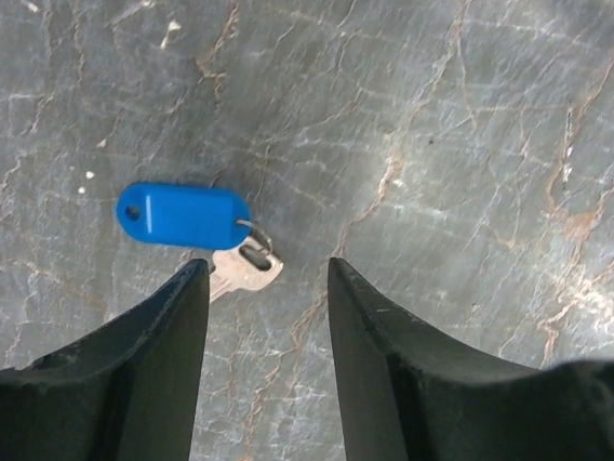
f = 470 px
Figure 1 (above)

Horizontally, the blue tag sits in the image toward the left.
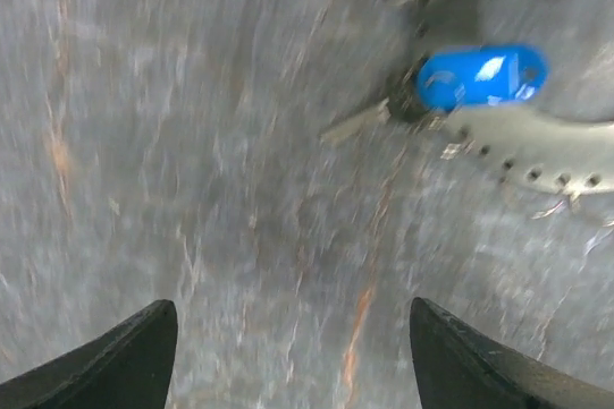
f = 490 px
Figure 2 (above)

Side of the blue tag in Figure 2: right.
